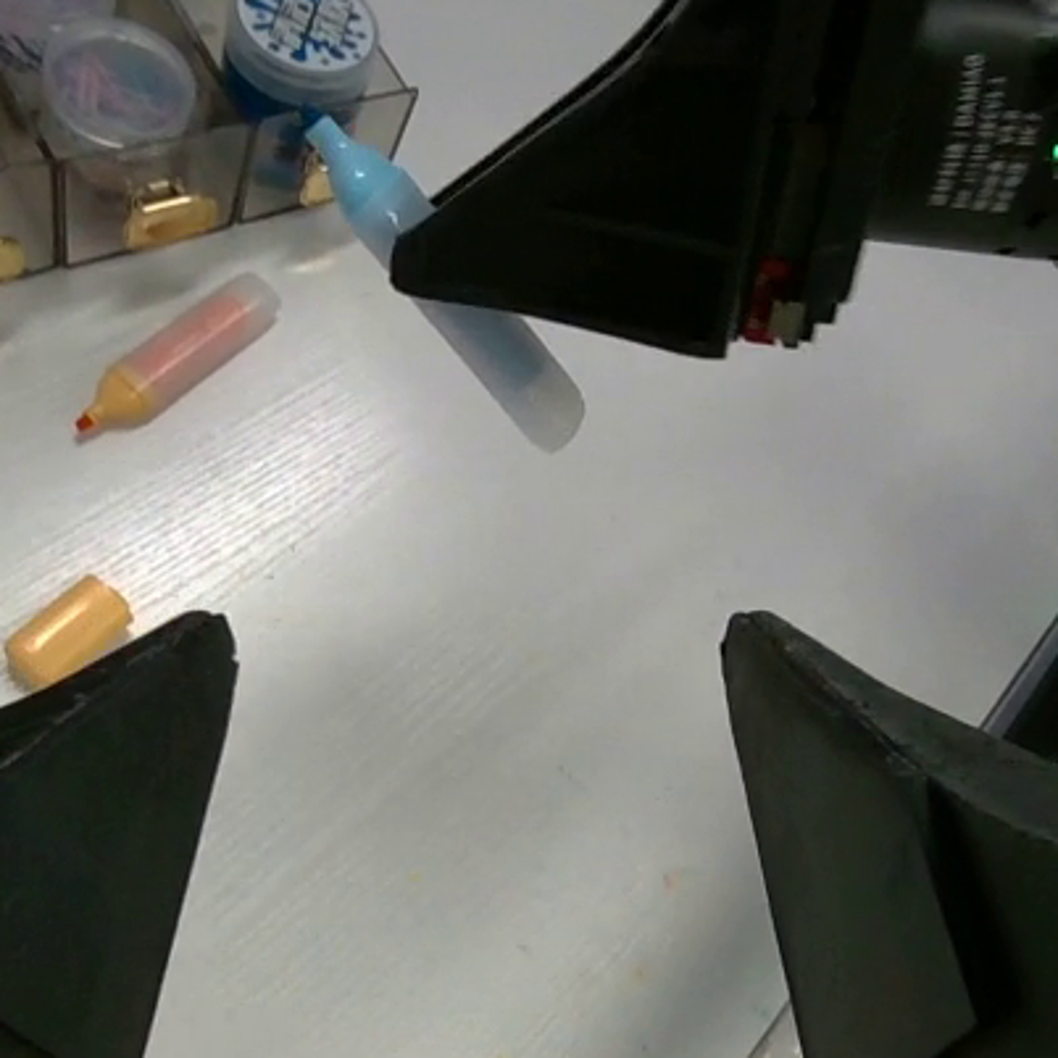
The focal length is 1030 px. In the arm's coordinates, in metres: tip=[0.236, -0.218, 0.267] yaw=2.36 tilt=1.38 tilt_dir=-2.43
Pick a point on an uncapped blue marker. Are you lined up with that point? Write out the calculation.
Uncapped blue marker: at (453, 314)
Spot straight below the gripper: (256, 876)
Gap right in the picture ≈ 0.015 m
Gap up in the picture ≈ 0.110 m
Picture right, in the arm's axes = (cos(yaw), sin(yaw)) = (cos(2.36), sin(2.36)) = (-0.710, 0.704)
Picture up, in the arm's axes = (-sin(yaw), cos(yaw)) = (-0.704, -0.710)
Move = gap right × picture right + gap up × picture up = 0.015 × (-0.710, 0.704) + 0.110 × (-0.704, -0.710) = (-0.088, -0.068) m
Goal = tip + move = (0.236, -0.218) + (-0.088, -0.068) = (0.148, -0.286) m
Distance to move = √((-0.088)² + (-0.068)²) = 0.111 m
Lined up (within 0.02 m)? 0.111 ≥ 0.02, so no
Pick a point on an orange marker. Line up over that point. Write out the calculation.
Orange marker: at (180, 353)
Spot straight below the gripper: (256, 876)
Gap right in the picture ≈ -0.054 m
Gap up in the picture ≈ 0.197 m
Picture right, in the arm's axes = (cos(yaw), sin(yaw)) = (cos(2.36), sin(2.36)) = (-0.710, 0.704)
Picture up, in the arm's axes = (-sin(yaw), cos(yaw)) = (-0.704, -0.710)
Move = gap right × picture right + gap up × picture up = -0.054 × (-0.710, 0.704) + 0.197 × (-0.704, -0.710) = (-0.100, -0.178) m
Goal = tip + move = (0.236, -0.218) + (-0.100, -0.178) = (0.136, -0.396) m
Distance to move = √((-0.100)² + (-0.178)²) = 0.204 m
Lined up before the move (within 0.02 m)? 0.204 ≥ 0.02, so no
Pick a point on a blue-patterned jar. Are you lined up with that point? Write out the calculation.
Blue-patterned jar: at (303, 30)
Spot straight below the gripper: (256, 876)
Gap right in the picture ≈ -0.026 m, after correcting for the viewing angle (in raw pixels, the point is right of the landing spot)
Gap up in the picture ≈ 0.325 m
Picture right, in the arm's axes = (cos(yaw), sin(yaw)) = (cos(2.36), sin(2.36)) = (-0.710, 0.704)
Picture up, in the arm's axes = (-sin(yaw), cos(yaw)) = (-0.704, -0.710)
Move = gap right × picture right + gap up × picture up = -0.026 × (-0.710, 0.704) + 0.325 × (-0.704, -0.710) = (-0.210, -0.249) m
Goal = tip + move = (0.236, -0.218) + (-0.210, -0.249) = (0.026, -0.467) m
Distance to move = √((-0.210)² + (-0.249)²) = 0.326 m
Lined up (within 0.02 m)? 0.326 ≥ 0.02, so no
